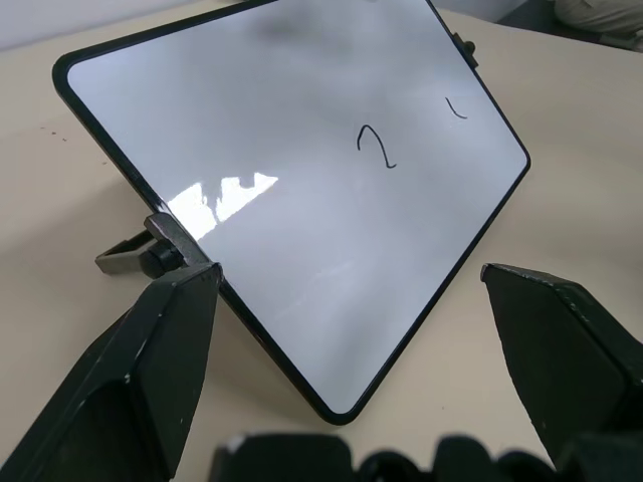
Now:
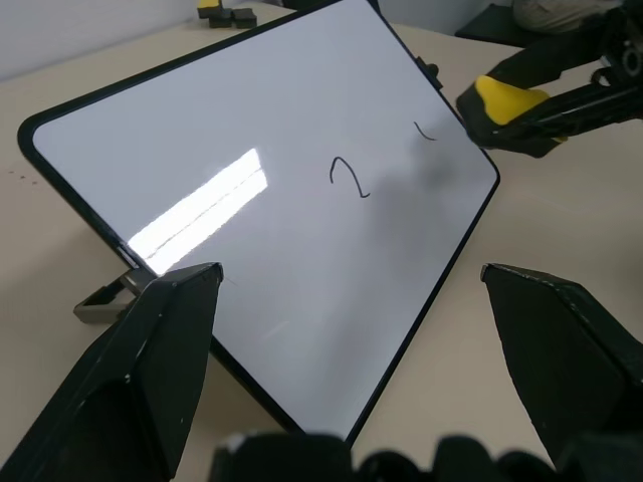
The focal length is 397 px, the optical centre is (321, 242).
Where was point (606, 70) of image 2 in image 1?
out of view
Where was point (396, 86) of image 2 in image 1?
[431, 60]
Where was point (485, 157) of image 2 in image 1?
[516, 140]
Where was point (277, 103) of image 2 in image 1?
[309, 66]
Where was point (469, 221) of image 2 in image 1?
[495, 203]
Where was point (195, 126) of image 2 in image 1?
[226, 80]
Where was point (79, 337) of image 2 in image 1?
[100, 288]
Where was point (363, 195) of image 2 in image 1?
[389, 165]
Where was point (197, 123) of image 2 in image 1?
[228, 77]
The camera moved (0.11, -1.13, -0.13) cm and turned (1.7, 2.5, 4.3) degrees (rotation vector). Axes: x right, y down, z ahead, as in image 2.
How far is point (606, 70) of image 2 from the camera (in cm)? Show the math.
In image 1: out of view, so can't triangulate
Depth by eye ≈ 19.8 cm
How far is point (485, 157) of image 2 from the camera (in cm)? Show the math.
In image 1: (516, 140)
Lens distortion: small
With the camera's turn undone = (516, 140) rotated by (-1.7, -2.5, -4.3) degrees = (486, 141)
Disparity in y = 141 - 157 = -16 px
Pixels from centre = 141 - 242 = -101 px
Depth = (focal length · move down - pixels from centre · move ahead) / disparity = (397 · (-1.13) - (-101) · (-0.13)) / (-16) = (-448.61 - 13.13) / (-16) = -461.74 / (-16) = 28.9 cm
